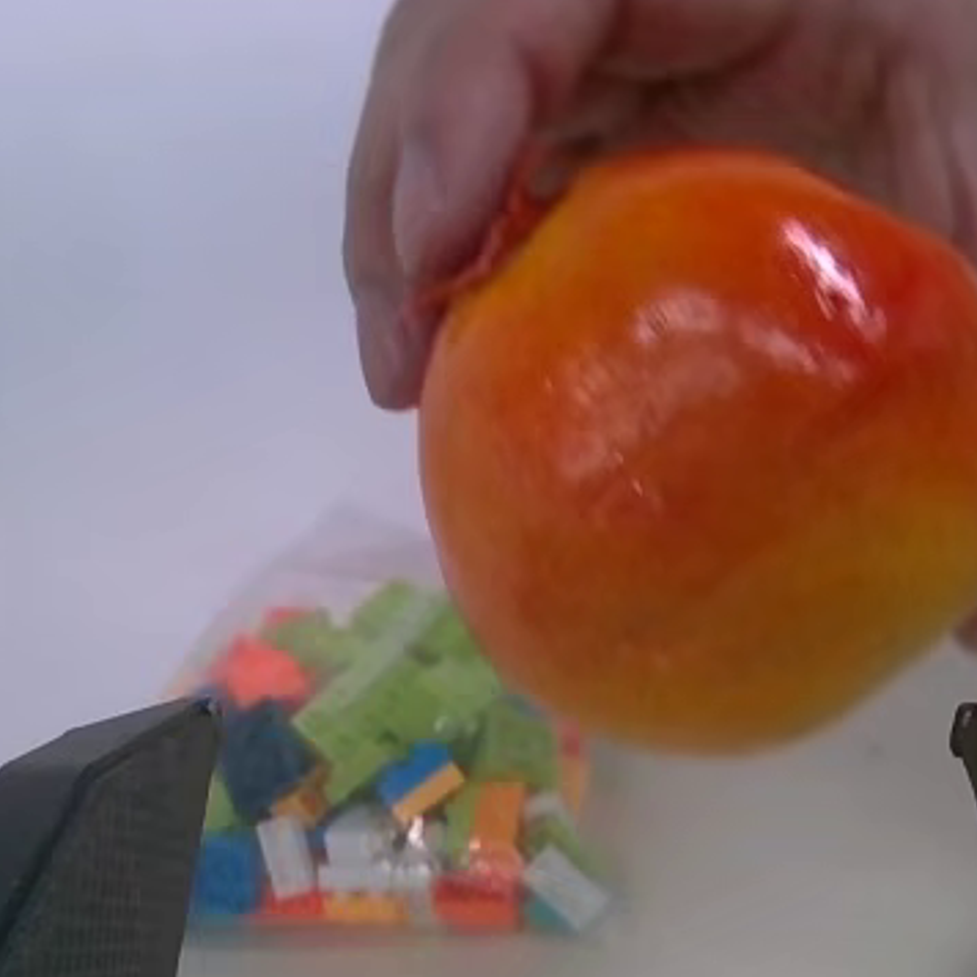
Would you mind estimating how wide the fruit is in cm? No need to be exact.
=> 6cm
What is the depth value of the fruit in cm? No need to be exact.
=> 10cm
